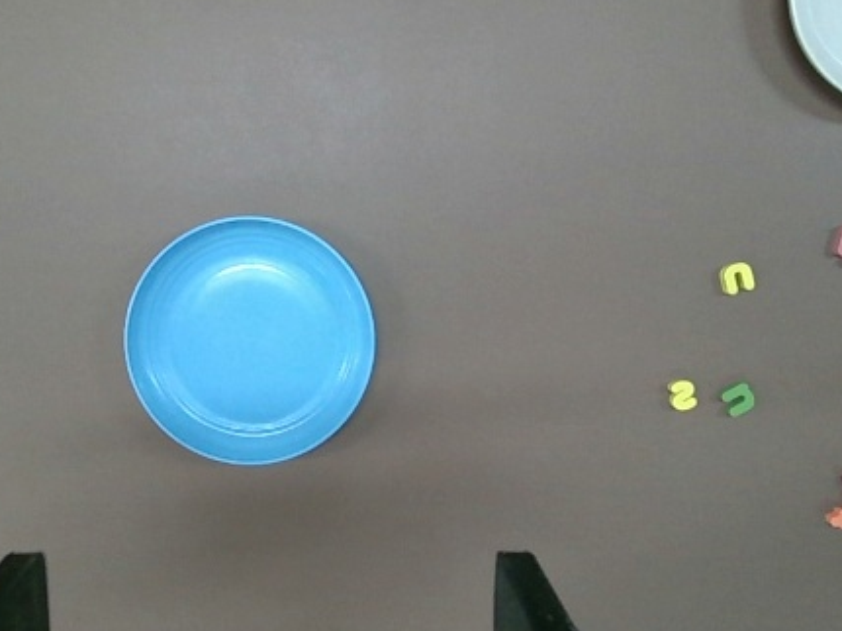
[request] narrower than 450 millimetres, the blue plate?
A. No B. Yes
[reply] B.
[request] From where this photo was taken, how far away is the blue plate?
A. 616 millimetres B. 393 millimetres
[reply] A.
